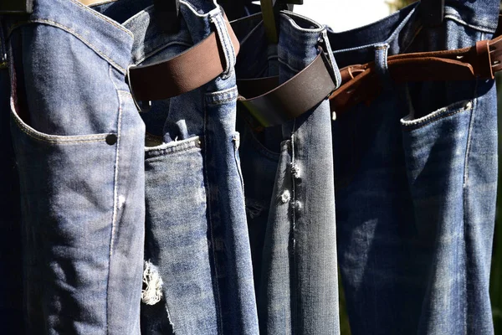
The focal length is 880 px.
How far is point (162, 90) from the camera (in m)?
0.806
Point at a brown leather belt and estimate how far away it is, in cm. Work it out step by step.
Pixel: (181, 70)
Edges: (131, 93), (238, 43)
Apparent size = sqrt((238 - 131)^2 + (93 - 43)^2) = 118 px
Real size: about 10.8 cm
Depth = focal length * real size / apparent size = 880 * 10.8 / 118 = 80.5 cm
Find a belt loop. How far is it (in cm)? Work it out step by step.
Pixel: (223, 41)
Edges: (216, 8), (229, 75)
Apparent size = sqrt((229 - 216)^2 + (75 - 8)^2) = 68 px
Real size: about 6.3 cm
Depth = focal length * real size / apparent size = 880 * 6.3 / 68 = 81.5 cm
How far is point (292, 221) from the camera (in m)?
0.897
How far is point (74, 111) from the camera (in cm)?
75.9
